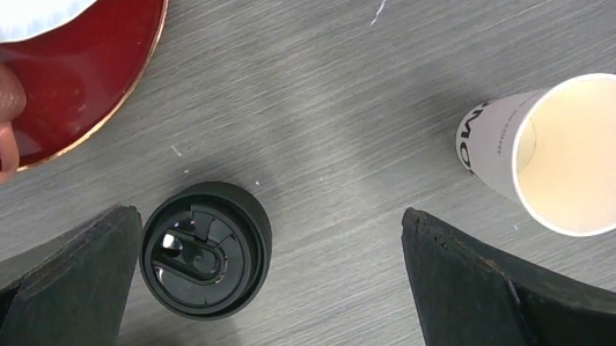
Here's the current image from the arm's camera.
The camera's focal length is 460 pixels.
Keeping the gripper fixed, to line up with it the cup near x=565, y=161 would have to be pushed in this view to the left.
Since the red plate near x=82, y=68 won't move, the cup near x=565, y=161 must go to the left in the image to meet it.
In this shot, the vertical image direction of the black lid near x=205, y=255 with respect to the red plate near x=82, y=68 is down.
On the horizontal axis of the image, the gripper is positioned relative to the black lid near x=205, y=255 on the right.
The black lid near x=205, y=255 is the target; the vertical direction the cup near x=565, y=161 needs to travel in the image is down.
